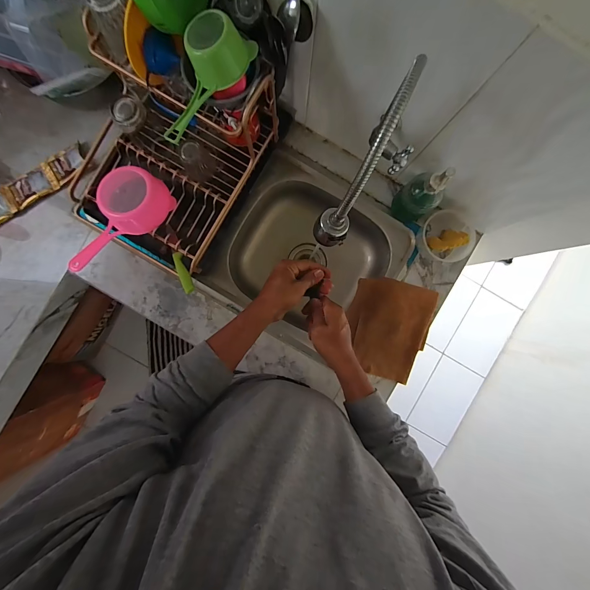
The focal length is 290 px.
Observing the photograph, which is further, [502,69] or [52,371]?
[52,371]

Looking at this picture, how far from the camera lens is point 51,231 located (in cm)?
64.9

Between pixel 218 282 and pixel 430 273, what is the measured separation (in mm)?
500

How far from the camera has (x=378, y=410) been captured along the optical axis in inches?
18.03

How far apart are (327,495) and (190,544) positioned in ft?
0.438

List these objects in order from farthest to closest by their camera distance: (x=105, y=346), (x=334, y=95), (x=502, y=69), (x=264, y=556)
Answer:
(x=105, y=346) → (x=334, y=95) → (x=502, y=69) → (x=264, y=556)

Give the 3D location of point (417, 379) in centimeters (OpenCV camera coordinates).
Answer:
(61.6, 42.2, 147.0)

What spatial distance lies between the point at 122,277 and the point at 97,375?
966 millimetres

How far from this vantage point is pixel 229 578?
0.183 metres

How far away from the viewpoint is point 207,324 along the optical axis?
0.675 m

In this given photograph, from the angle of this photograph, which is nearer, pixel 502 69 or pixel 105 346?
pixel 502 69

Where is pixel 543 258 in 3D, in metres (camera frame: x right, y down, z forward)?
(1.203, -0.175, 1.415)

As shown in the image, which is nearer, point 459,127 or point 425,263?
point 459,127

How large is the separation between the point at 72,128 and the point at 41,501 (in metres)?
0.792

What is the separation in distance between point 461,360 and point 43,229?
1.634 m

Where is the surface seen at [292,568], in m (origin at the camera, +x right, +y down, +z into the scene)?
(-0.002, 0.189, 0.201)

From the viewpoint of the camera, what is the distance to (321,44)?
1.503ft

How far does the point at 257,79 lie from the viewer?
44.2cm

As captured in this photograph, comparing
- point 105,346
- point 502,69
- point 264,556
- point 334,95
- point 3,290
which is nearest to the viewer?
point 264,556

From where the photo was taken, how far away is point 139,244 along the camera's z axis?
640mm

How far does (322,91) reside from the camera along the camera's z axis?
550mm

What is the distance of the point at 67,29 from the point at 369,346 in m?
0.954

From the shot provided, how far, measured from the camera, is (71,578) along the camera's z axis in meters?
0.160
